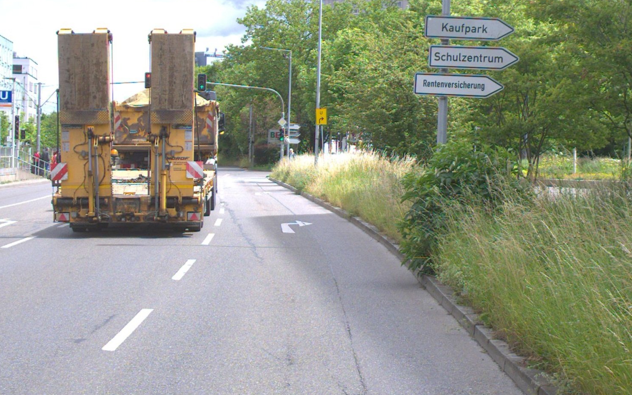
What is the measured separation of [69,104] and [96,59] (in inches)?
33.5

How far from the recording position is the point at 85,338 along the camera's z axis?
12.1 metres

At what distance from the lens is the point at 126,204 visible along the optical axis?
2438cm

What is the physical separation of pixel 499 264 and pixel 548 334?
7.32 feet

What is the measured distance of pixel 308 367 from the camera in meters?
10.6

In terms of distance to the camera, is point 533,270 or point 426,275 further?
point 426,275

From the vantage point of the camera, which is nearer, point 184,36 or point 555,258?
point 555,258

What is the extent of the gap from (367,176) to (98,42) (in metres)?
16.1

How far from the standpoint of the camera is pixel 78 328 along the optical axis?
41.5ft

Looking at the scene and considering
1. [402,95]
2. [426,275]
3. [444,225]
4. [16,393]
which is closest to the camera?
[16,393]

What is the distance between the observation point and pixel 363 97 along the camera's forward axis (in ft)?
219

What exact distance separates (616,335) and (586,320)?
0.71ft

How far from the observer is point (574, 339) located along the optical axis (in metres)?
8.42

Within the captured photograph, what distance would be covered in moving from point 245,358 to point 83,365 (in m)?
1.23

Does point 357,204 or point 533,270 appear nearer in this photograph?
point 533,270

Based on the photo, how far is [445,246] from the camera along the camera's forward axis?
16.0m

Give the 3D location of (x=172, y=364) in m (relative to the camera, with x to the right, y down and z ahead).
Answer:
(-1.05, 1.21, 10.69)

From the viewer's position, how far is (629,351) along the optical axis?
7384 millimetres

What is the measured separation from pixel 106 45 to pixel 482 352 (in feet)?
45.9

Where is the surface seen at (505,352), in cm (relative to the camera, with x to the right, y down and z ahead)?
(138, 112, 1070)

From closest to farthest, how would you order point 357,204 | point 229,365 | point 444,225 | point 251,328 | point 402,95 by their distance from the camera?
point 229,365
point 251,328
point 444,225
point 357,204
point 402,95

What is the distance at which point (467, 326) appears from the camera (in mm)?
12911

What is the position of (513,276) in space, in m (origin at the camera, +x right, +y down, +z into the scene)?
(1.55, 0.61, 11.49)
